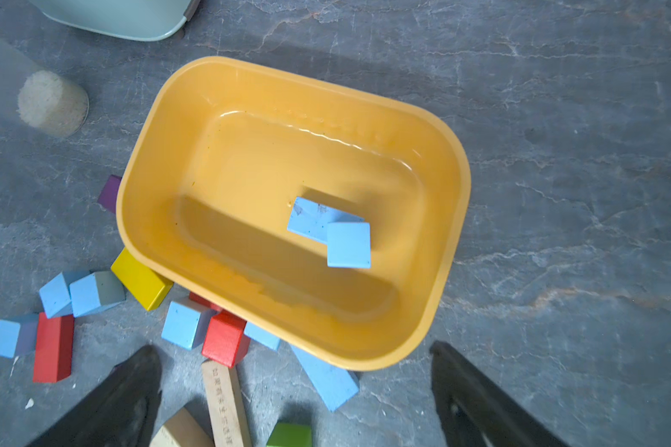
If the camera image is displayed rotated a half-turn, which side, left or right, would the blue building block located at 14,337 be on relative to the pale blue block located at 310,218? right
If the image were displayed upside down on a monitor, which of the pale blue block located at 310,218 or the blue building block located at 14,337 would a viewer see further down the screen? the pale blue block
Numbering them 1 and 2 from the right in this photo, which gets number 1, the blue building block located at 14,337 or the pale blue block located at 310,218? the pale blue block
